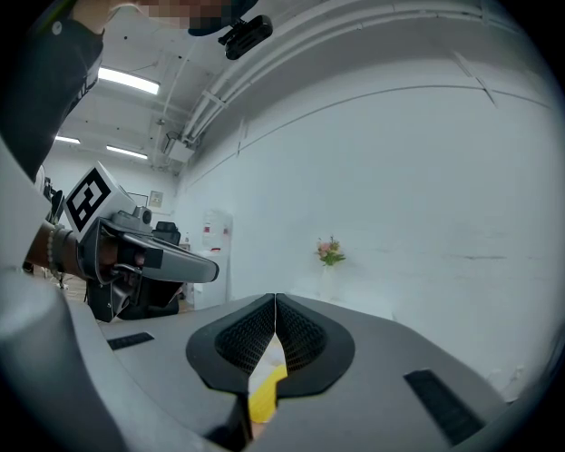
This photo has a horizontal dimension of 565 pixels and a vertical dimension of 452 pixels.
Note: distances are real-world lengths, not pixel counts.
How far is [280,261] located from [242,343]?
3.112 feet

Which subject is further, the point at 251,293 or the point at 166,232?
the point at 166,232

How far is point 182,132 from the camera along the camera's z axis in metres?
2.053

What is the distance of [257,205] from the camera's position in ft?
3.999

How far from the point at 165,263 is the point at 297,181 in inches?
38.43

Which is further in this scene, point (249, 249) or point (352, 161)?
point (249, 249)

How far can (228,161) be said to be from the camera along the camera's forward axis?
1672 mm

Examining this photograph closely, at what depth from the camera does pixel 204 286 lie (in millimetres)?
1208

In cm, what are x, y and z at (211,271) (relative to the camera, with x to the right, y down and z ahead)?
(-8.5, 5.5, 14.9)

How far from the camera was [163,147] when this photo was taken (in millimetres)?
2394

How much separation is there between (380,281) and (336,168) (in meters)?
0.716

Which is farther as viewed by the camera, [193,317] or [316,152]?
[316,152]

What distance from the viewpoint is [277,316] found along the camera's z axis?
0.323ft

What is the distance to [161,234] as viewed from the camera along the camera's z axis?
170.9 cm

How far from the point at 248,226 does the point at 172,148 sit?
9.209ft

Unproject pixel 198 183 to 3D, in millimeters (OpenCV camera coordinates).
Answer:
(-1568, -787, 2248)

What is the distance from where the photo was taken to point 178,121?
1.816 m

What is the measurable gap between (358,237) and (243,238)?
98.2 cm

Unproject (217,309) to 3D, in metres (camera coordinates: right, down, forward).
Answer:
(-0.043, 0.056, 0.078)

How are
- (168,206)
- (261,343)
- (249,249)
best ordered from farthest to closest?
(168,206)
(249,249)
(261,343)

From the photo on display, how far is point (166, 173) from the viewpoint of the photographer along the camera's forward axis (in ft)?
11.162

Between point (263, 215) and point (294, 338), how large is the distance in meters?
1.097

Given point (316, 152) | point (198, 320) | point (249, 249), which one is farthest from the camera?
point (249, 249)
